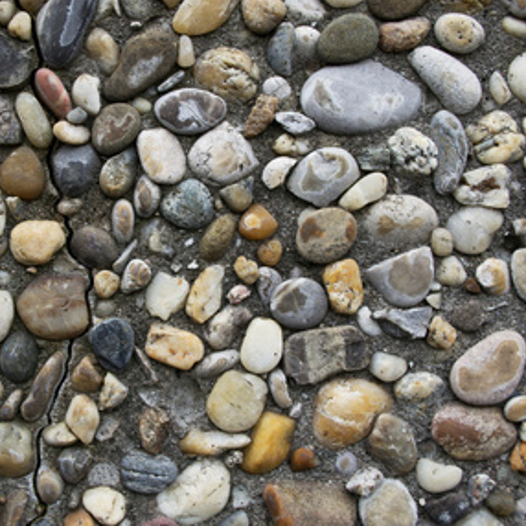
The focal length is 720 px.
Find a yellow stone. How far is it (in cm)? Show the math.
Position in the image: (348, 411)
Edge pixels: (315, 434), (381, 387)
Span in the image = √((381 - 315)² + (434 - 387)²) = 81 px
Real span ≈ 4.0 cm
Depth = focal length × real span / span in the image = 720 × 4.0 / 81 = 35.6 cm
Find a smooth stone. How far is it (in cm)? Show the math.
Position in the image: (359, 98)
Edge pixels: (300, 98), (422, 100)
Span in the image = √((422 - 300)² + (100 - 98)²) = 122 px
Real span ≈ 6.1 cm
Depth = focal length × real span / span in the image = 720 × 6.1 / 122 = 36.0 cm
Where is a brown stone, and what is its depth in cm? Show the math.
Position in the image: (309, 504)
Edge pixels: (265, 499), (355, 508)
Span in the image = √((355 - 265)² + (508 - 499)²) = 90 px
Real span ≈ 4.4 cm
Depth = focal length × real span / span in the image = 720 × 4.4 / 90 = 35.2 cm
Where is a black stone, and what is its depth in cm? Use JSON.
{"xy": [67, 21], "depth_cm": 35.6}
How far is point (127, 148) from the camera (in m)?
0.364
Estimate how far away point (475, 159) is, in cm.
36.4
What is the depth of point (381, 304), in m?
0.360
